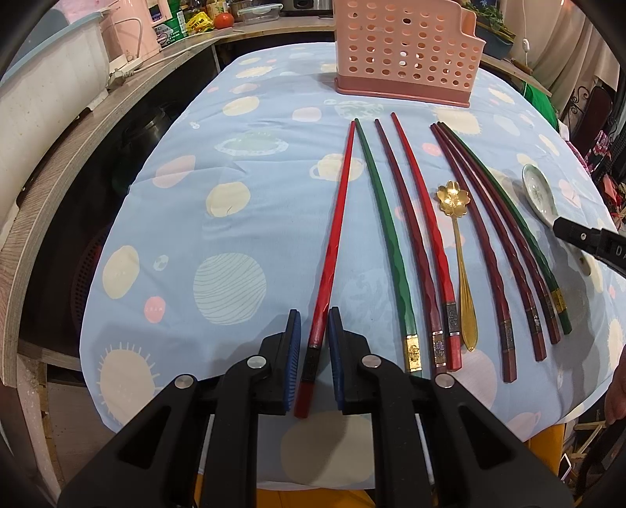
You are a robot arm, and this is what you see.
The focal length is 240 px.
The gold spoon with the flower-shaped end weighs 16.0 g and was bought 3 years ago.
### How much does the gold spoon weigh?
16.0 g

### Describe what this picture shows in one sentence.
A black two-fingered gripper is over a red chopstick on a table with a light blue patterned cloth, where more red and green chopsticks, two spoons and a pink basket are also laid out.

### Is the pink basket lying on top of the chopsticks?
No, it's behind them.

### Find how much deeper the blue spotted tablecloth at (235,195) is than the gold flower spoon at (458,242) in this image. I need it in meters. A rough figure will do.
Approx. 0.03 m.

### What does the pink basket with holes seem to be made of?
Plastic

